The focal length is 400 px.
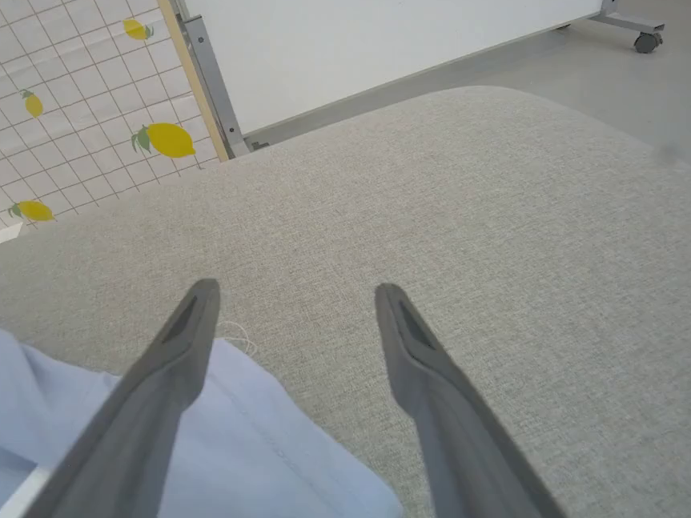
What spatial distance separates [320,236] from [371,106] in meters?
0.86

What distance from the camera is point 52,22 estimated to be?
54.0cm

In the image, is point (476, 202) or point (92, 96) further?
point (92, 96)

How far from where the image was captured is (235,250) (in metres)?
0.25

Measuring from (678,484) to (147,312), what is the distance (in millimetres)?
248

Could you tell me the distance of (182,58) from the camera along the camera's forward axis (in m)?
0.65

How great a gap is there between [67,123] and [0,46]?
0.486 feet

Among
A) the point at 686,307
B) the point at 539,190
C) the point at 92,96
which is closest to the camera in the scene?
the point at 686,307

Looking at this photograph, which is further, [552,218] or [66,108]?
[66,108]

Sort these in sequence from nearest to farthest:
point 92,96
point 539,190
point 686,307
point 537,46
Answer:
point 686,307 < point 539,190 < point 92,96 < point 537,46

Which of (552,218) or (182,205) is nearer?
(552,218)

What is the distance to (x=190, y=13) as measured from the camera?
743mm

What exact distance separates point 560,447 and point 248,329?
0.14 m

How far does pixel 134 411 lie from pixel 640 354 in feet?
0.66

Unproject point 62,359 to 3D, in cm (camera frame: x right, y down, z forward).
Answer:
(-16.2, 5.9, 20.3)

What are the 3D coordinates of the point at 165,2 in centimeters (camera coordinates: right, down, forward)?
(-28.7, -41.4, 58.9)

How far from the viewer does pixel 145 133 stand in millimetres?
699

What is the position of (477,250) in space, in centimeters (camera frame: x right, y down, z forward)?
(7.3, -0.5, 23.6)

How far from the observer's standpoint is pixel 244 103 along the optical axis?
0.90m

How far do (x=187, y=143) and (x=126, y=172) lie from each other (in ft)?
0.45

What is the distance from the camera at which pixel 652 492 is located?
0.15 metres

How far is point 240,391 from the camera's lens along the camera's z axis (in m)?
0.18

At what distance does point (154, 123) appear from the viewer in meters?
0.69
